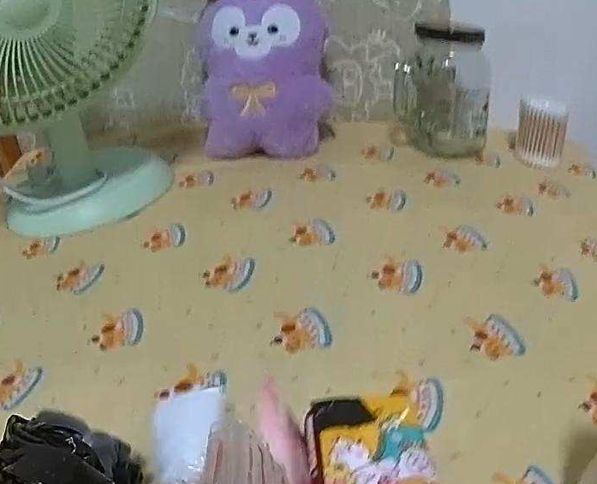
[request] Is the green desk fan at pixel 23,42 or is the cotton swab tub at pixel 540,132 the farther one from the camera?
[a] the green desk fan
[b] the cotton swab tub
[reply] b
[request] Is point 367,354 or is the purple plush toy at pixel 264,59 the farther one from the camera?
[a] the purple plush toy at pixel 264,59
[b] point 367,354
[reply] a
[request] Is point 229,256 or is point 154,146 the farther one from the camera?
[a] point 229,256
[b] point 154,146
[reply] b
